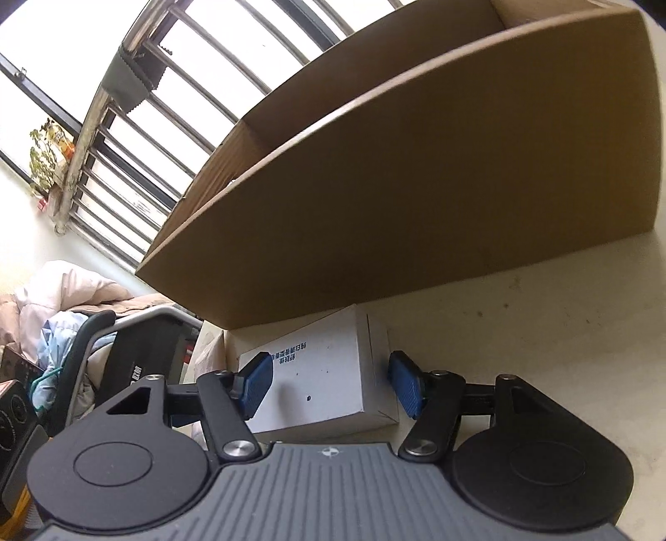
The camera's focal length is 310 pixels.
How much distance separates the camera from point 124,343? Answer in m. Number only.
0.431
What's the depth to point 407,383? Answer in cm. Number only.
10.2
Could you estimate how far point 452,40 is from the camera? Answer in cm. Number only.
23.7
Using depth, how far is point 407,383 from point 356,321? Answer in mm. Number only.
38
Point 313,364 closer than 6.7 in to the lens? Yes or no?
Yes
